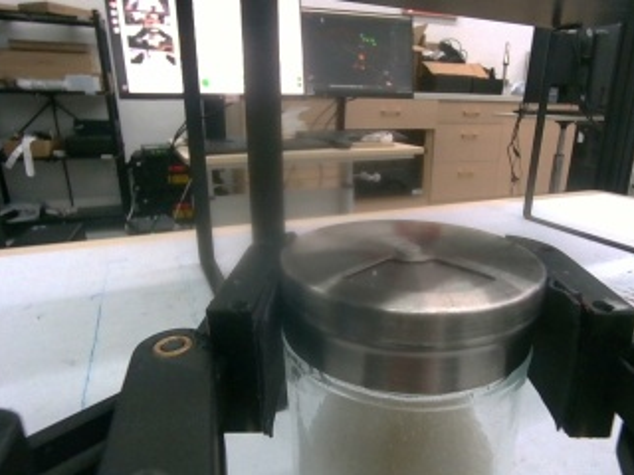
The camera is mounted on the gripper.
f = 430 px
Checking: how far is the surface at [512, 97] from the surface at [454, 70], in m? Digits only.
0.46

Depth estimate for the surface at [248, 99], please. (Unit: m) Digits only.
0.14

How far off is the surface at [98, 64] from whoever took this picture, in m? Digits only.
2.60

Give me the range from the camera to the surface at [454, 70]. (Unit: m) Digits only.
2.83

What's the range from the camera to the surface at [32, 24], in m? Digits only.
2.63

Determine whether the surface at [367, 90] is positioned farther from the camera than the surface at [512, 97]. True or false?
false

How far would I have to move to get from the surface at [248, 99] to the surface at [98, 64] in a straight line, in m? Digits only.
2.91

